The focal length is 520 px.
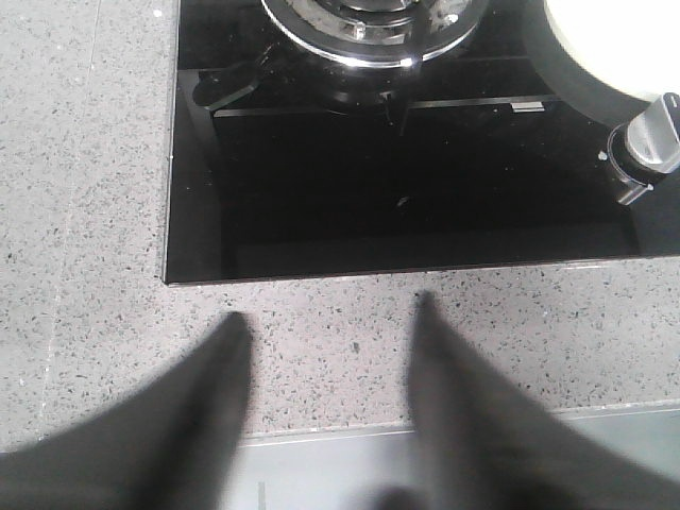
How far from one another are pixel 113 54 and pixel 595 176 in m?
0.34

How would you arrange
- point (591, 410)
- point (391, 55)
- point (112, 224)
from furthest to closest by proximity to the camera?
point (391, 55) → point (112, 224) → point (591, 410)

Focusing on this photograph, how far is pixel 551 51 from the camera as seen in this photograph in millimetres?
388

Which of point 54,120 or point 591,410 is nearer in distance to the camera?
point 591,410

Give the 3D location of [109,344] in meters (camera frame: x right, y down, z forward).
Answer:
(-0.128, 0.063, 0.290)

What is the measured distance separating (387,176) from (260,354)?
136 millimetres

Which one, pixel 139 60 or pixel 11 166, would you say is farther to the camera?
pixel 139 60

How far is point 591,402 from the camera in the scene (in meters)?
0.29

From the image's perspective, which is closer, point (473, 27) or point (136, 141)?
point (136, 141)

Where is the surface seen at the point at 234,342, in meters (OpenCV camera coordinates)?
(-0.022, 0.023, 0.108)

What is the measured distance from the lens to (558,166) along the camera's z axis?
0.35 m

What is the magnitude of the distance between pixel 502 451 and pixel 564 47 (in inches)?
15.01

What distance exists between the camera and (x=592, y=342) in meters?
0.30

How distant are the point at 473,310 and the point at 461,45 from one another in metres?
0.20

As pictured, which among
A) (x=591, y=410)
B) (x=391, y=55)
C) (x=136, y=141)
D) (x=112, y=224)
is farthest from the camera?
(x=391, y=55)

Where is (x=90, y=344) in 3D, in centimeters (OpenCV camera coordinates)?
(-13.8, 6.3, 28.9)

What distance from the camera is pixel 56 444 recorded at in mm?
68

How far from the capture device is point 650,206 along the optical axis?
336 millimetres

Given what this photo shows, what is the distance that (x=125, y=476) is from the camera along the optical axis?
0.06 m

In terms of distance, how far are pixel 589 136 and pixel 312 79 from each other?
194 mm

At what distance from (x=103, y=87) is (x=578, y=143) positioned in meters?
0.33

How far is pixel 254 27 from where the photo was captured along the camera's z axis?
1.264 ft

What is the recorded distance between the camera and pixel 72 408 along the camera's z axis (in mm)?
276
